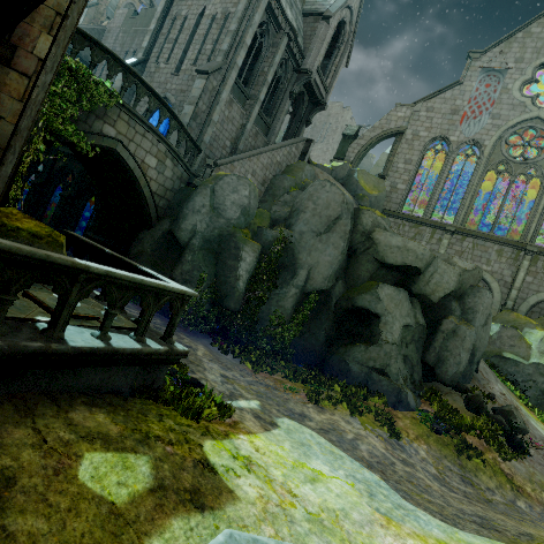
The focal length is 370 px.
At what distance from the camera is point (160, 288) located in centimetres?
526

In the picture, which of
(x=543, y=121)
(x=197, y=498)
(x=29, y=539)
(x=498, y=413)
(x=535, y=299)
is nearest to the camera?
(x=29, y=539)

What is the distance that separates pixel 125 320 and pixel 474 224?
6642 cm

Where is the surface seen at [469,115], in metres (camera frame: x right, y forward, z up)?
(15.21, 30.03, 12.21)

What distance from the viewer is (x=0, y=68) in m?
6.20

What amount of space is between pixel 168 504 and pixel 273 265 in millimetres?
12658

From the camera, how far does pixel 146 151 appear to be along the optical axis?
13.9 m

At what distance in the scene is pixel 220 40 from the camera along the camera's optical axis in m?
20.7

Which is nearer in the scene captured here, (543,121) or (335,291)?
(335,291)

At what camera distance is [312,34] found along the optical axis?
86.5ft

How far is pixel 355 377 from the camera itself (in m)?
14.3

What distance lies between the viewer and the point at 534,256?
2658 centimetres

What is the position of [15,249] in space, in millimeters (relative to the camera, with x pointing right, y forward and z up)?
(-2446, 3280, 215)

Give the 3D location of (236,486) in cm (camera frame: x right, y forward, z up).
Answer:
(-47, 479, -274)

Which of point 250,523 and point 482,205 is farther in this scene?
point 482,205

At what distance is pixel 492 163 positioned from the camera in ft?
94.8

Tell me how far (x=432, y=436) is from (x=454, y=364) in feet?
14.1

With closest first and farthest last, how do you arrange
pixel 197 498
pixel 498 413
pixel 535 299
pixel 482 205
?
pixel 197 498, pixel 498 413, pixel 535 299, pixel 482 205

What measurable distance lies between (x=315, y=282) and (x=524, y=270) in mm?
17984

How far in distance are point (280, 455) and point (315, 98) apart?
93.8ft

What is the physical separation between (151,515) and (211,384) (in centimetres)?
555

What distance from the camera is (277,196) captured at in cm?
2308
